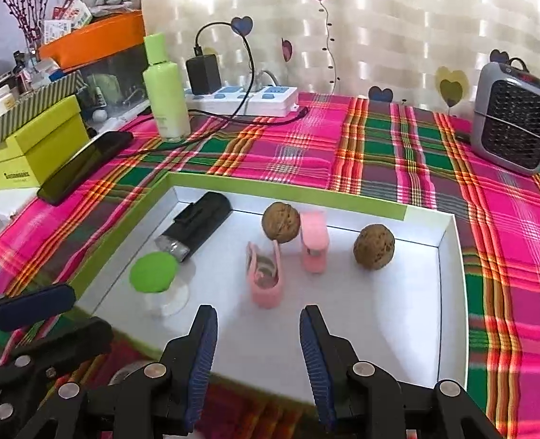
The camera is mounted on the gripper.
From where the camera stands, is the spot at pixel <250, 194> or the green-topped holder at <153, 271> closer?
The green-topped holder at <153, 271>
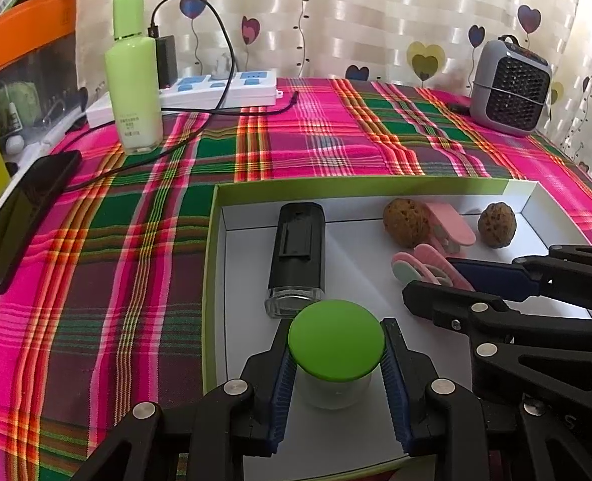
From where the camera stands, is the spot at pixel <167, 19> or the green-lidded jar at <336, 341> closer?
The green-lidded jar at <336, 341>
